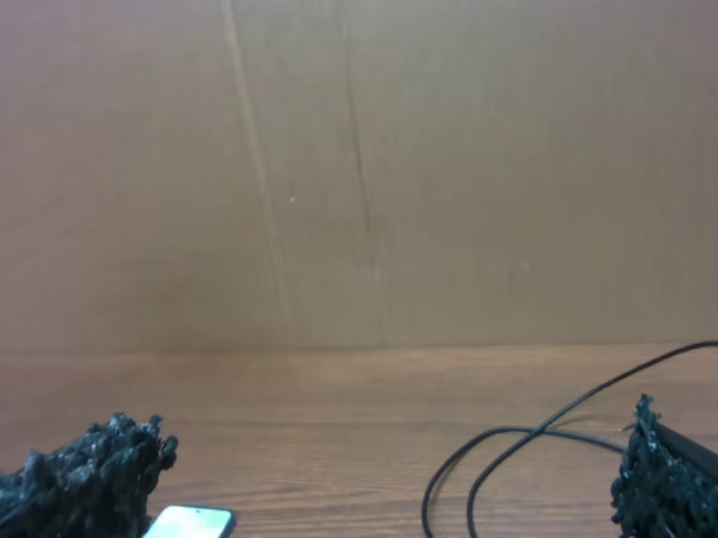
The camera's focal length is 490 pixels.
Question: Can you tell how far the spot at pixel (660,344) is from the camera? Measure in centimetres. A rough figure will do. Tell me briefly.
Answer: From where the picture was taken, the spot at pixel (660,344) is about 58 cm away.

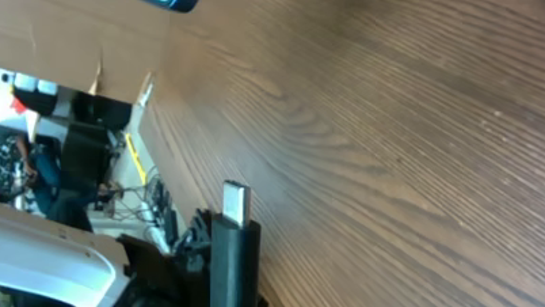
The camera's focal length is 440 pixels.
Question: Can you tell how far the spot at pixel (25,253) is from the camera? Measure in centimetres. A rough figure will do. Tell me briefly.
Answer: From where the picture was taken, the spot at pixel (25,253) is about 34 cm away.

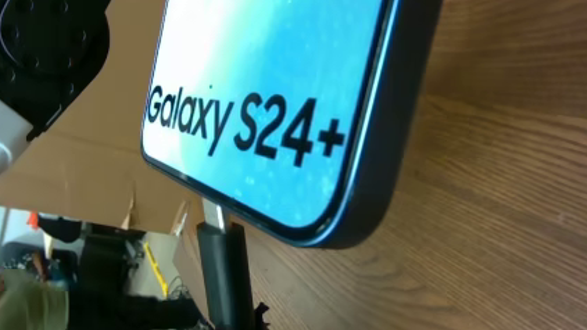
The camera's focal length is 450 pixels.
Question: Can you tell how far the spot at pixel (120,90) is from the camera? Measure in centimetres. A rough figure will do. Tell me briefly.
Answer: From where the picture was taken, the spot at pixel (120,90) is about 76 cm away.

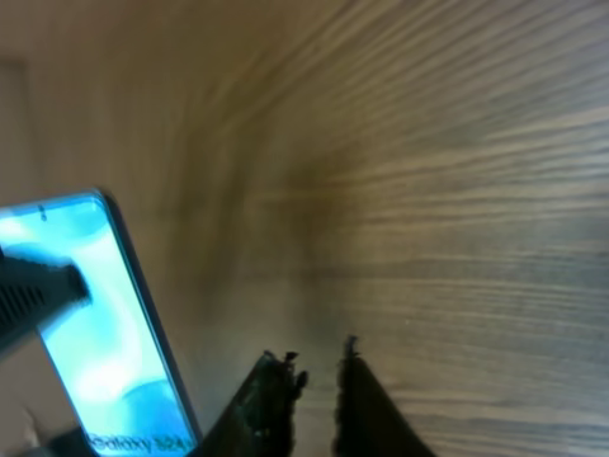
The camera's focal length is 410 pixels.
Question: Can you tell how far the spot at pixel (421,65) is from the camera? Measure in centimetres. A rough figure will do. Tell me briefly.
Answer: From where the picture was taken, the spot at pixel (421,65) is about 26 cm away.

